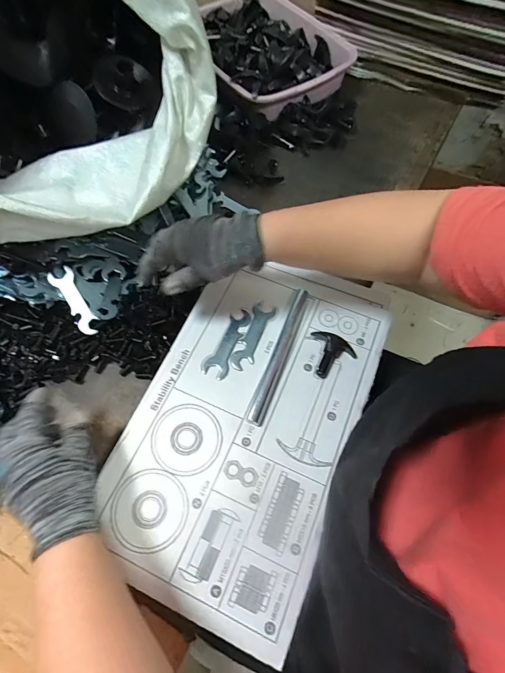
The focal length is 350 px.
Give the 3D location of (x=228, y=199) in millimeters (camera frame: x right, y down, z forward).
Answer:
(-38, -217, 548)

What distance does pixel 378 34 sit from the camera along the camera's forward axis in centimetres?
64.4

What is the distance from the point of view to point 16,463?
0.272 metres

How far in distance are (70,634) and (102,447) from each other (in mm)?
189

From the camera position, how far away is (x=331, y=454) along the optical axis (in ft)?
1.185

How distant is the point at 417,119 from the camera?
2.107 ft

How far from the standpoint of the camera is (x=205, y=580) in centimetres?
31.3

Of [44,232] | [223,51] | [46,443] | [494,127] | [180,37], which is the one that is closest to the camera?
[46,443]

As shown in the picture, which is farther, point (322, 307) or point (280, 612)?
point (322, 307)

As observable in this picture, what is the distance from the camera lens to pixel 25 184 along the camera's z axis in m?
0.429

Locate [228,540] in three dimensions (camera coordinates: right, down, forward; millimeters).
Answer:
(-23, 194, 328)

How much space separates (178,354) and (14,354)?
19.8 cm

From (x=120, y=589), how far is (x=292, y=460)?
0.599 ft

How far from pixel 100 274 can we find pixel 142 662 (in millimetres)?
393

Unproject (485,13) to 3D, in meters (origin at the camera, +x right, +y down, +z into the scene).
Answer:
(0.352, -0.489, 0.522)

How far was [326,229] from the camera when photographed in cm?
32.7

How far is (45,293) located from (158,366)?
169 millimetres

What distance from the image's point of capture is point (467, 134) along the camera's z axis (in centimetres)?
110.5

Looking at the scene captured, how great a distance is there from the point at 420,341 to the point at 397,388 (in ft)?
3.651

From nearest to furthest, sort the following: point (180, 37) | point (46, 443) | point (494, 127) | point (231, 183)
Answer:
point (46, 443) < point (180, 37) < point (231, 183) < point (494, 127)

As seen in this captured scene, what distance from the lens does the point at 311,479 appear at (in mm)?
352

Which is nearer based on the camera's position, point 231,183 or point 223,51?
point 231,183
